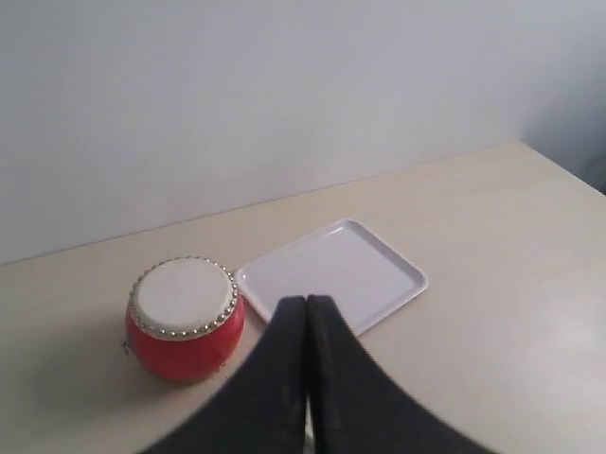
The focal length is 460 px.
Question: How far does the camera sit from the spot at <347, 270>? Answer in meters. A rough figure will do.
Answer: 0.74 m

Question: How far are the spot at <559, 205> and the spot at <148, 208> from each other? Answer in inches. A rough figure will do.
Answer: 31 in

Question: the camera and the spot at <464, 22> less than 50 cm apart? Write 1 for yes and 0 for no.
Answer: 0

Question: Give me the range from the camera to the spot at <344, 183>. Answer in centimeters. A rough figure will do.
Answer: 93 cm

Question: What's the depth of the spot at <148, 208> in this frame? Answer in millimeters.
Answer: 745 mm

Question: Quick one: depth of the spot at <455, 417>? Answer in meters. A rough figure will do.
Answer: 0.56 m

